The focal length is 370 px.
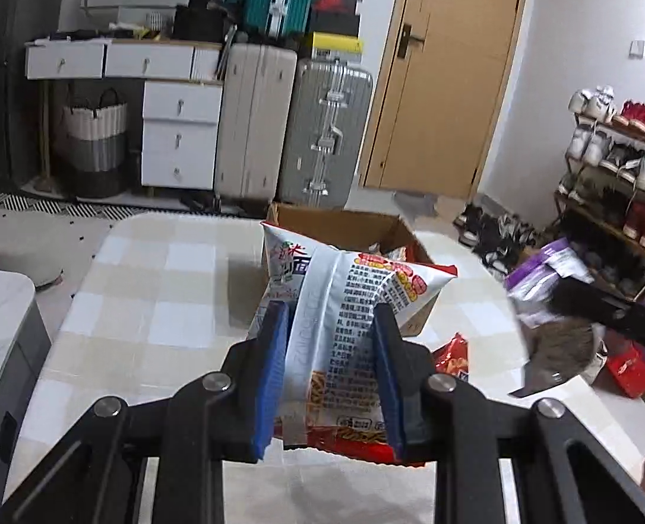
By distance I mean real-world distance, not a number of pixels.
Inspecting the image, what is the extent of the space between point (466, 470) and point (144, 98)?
2.024 m

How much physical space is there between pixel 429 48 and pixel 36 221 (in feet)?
9.432

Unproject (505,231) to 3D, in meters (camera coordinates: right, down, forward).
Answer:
(1.250, -0.182, 2.279)

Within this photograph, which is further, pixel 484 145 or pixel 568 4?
pixel 484 145

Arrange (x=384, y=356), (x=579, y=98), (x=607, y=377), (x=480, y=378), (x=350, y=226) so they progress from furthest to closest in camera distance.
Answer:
(x=579, y=98) > (x=607, y=377) > (x=350, y=226) > (x=480, y=378) > (x=384, y=356)

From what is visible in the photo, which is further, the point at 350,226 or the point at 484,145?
the point at 484,145

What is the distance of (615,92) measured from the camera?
5.358ft

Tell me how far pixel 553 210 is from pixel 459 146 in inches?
39.64

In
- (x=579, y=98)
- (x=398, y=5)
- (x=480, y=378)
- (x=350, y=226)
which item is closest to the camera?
(x=480, y=378)

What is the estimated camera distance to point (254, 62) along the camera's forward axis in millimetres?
1629

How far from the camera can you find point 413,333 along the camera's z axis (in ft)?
1.735

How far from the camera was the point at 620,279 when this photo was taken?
57.94 inches

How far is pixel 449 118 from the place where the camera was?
271.6 cm

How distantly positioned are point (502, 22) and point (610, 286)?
2322 mm

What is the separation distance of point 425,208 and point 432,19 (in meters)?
1.490

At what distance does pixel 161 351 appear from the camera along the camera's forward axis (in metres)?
0.430

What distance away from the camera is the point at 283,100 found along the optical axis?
178.6cm

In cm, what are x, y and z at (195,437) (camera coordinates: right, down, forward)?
(-2.4, 3.4, 6.2)

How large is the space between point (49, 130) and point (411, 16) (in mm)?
2634

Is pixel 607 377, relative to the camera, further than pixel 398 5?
No

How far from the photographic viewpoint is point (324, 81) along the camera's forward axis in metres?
1.740

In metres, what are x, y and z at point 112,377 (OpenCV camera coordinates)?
(-0.246, 0.144, 0.366)

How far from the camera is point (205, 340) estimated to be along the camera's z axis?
46.7 centimetres
